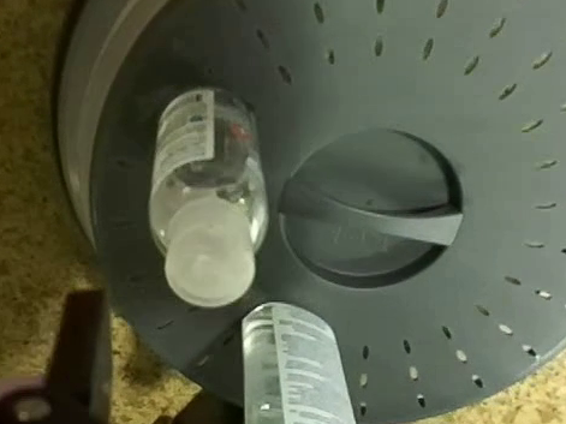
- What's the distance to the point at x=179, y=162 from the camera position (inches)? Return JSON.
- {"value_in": 10}
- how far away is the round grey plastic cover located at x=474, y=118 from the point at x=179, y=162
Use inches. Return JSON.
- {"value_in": 5}
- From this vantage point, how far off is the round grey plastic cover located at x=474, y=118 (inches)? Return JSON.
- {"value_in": 13}
